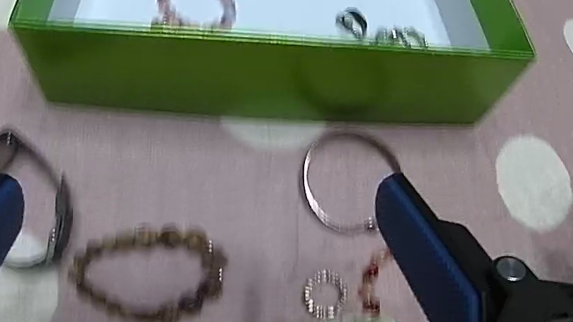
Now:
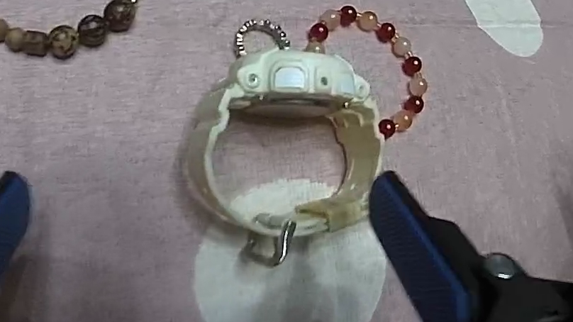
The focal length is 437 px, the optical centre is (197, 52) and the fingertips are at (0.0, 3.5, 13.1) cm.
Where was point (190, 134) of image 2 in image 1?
out of view
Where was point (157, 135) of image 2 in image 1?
out of view
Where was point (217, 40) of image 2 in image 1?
[289, 296]
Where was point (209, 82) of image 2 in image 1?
out of view
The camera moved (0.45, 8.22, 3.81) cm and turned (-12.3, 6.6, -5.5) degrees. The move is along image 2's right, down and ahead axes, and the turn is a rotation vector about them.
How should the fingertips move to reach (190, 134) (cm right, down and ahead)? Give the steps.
In image 1: out of view, so can't triangulate
Depth by eye ≈ 13.5 cm
Right of the camera = (x - centre x) * depth / focal length = (190 - 197) * 13.5 / 437 = -0.2 cm
Down from the camera = (y - centre y) * depth / focal length = (134 - 52) * 13.5 / 437 = 2.5 cm
Offset = (right, down, depth) - fingertips = (-0.2, 2.5, 13.5) - (0.0, 3.5, 13.1) = (-0.2, -1.0, 0.4) cm
Between the fingers? maybe
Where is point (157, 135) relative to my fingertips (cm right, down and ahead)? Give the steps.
In image 1: out of view, so can't triangulate
Depth by eye ≈ 15.0 cm
Right of the camera = (x - centre x) * depth / focal length = (157 - 197) * 15.0 / 437 = -1.4 cm
Down from the camera = (y - centre y) * depth / focal length = (135 - 52) * 15.0 / 437 = 2.8 cm
Offset = (right, down, depth) - fingertips = (-1.4, 2.8, 15.0) - (0.0, 3.5, 13.1) = (-1.4, -0.7, 1.9) cm
Between the fingers? no
